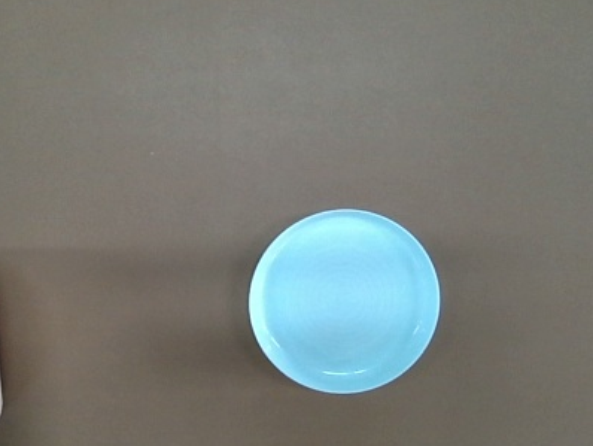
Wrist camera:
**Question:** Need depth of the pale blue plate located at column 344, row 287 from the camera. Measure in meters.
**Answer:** 0.575

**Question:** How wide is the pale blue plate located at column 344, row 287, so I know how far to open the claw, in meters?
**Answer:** 0.185

